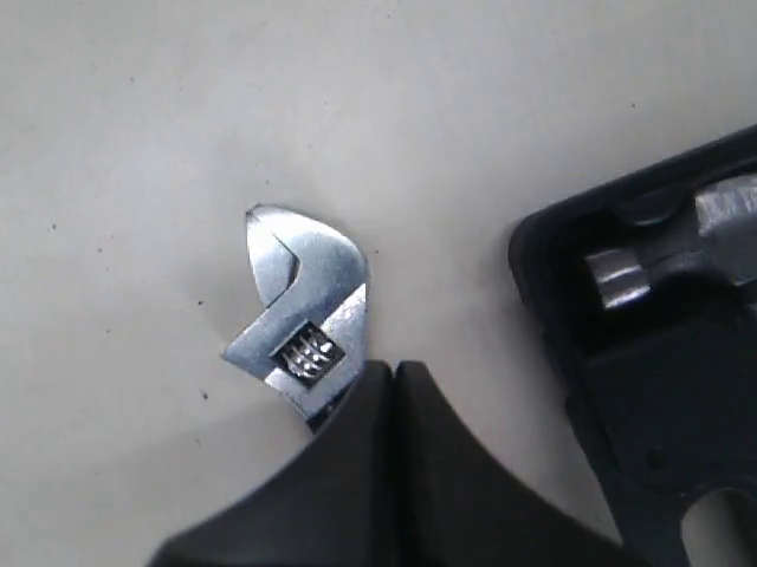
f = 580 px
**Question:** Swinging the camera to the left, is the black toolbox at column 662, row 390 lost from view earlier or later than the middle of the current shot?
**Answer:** Earlier.

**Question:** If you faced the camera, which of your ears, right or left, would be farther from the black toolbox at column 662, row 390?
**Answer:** Right.

